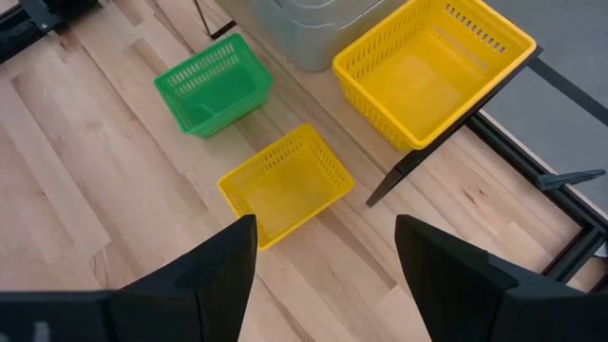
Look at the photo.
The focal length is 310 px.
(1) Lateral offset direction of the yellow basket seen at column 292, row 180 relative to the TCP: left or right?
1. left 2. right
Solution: 1.
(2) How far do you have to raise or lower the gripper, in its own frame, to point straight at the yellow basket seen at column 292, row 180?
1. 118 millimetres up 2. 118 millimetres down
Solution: 2.
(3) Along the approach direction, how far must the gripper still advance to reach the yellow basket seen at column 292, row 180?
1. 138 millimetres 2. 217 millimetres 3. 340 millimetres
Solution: 3.
